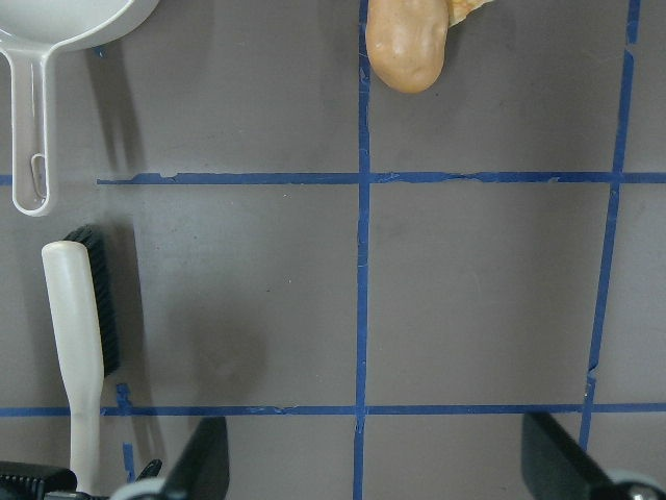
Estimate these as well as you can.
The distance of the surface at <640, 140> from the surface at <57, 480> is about 54cm.
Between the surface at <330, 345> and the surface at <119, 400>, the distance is 23cm.
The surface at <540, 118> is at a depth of 44cm.
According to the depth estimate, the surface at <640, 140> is 44cm from the camera.
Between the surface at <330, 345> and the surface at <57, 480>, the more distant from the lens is the surface at <330, 345>.
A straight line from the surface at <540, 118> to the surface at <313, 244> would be 24cm long.
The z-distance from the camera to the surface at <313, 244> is 46cm.
